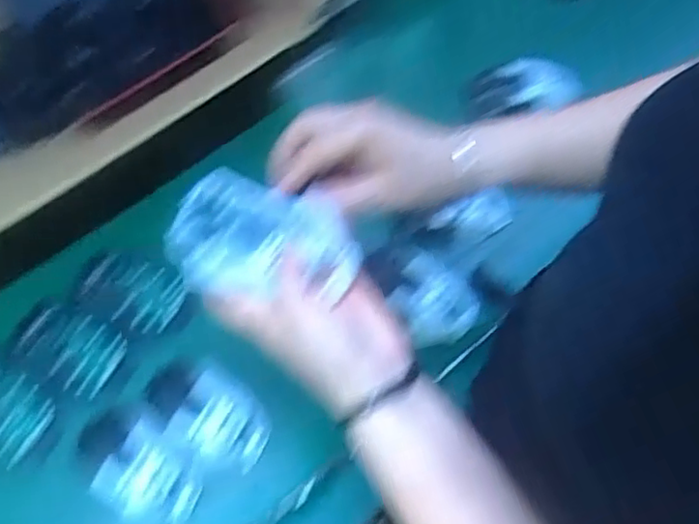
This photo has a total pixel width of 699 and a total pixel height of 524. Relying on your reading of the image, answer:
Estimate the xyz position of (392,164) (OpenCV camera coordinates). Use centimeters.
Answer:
(2.7, -6.2, 42.4)

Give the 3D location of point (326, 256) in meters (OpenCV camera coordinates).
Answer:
(-0.015, -0.003, 0.424)

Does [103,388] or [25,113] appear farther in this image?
[25,113]

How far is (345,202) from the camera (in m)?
0.425

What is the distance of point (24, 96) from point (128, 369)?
0.298 metres

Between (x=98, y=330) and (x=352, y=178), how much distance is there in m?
0.328

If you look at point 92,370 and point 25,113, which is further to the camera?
point 25,113

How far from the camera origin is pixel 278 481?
0.573m

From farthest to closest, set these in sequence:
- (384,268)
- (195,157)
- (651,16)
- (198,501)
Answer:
(651,16), (195,157), (384,268), (198,501)

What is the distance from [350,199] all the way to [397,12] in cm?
46.1

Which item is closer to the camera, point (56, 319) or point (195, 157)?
point (56, 319)

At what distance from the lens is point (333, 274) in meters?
0.418

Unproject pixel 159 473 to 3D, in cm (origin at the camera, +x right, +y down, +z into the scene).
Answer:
(-16.1, 17.8, 55.6)

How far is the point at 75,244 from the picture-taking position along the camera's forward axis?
688 millimetres

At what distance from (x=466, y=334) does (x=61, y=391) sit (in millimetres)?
380

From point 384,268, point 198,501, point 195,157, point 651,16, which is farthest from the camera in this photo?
point 651,16

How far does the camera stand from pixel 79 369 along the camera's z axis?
1.995 feet

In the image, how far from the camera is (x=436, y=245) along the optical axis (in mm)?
644

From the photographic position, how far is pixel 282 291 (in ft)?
1.364

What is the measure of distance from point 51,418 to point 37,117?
0.310 meters

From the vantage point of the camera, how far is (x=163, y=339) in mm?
625

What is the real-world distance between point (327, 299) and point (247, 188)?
90 millimetres

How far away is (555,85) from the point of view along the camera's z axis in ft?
2.451
